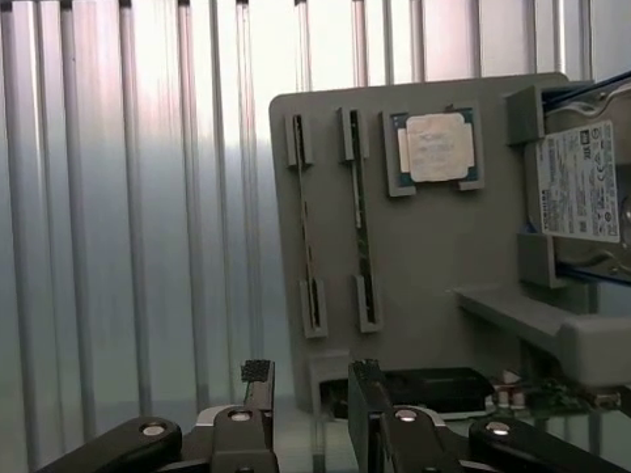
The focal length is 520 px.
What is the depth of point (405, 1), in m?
0.355
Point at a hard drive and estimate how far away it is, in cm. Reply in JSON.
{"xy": [615, 167], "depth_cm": 25.3}
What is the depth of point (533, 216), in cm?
33.7
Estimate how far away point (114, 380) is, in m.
0.352
